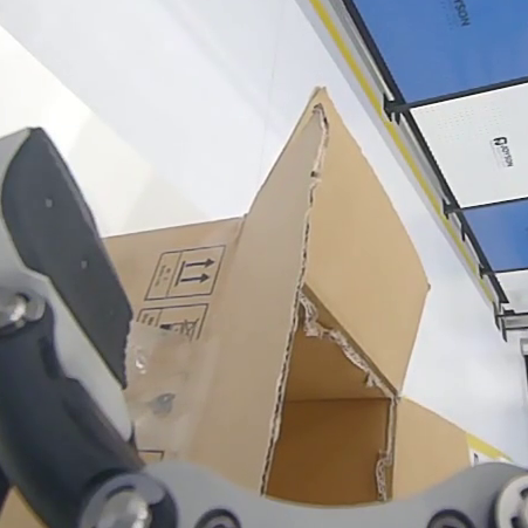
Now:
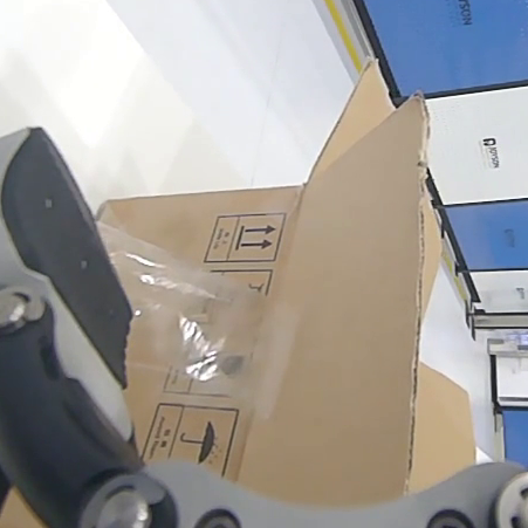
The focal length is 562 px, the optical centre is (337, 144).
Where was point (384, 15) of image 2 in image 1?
[381, 23]
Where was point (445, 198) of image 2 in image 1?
[462, 201]
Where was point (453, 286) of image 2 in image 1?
[479, 288]
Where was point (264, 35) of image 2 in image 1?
[257, 56]
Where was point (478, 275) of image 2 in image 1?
[504, 276]
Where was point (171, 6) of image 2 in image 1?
[157, 36]
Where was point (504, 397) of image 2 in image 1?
out of view
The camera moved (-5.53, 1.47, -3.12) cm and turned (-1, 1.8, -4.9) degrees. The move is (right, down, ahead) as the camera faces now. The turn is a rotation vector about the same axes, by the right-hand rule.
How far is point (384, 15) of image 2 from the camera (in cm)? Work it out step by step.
Match in image 1: (381, 23)
Lens distortion: small
Without the rotation = (381, 23) rotated by (1, -1.8, 4.9) degrees = (374, 16)
Shift in x = 374 - 384 = -10 px
Pixels from centre = 374 - 337 = 37 px
Depth = (focal length * move right - pixels from centre * move ahead) / shift = (562 * (-5.53) - 37 * (-3.12)) / (-10) = (-3107.86 - (-115.44)) / (-10) = -2992.42 / (-10) = 299.2 cm
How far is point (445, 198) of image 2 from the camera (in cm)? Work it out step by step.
Match in image 1: (462, 201)
Lens distortion: small
Without the rotation = (462, 201) rotated by (1, -1.8, 4.9) degrees = (439, 200)
Shift in x = 439 - 445 = -6 px, too small to triangulate
Depth ≈ 449.8 cm
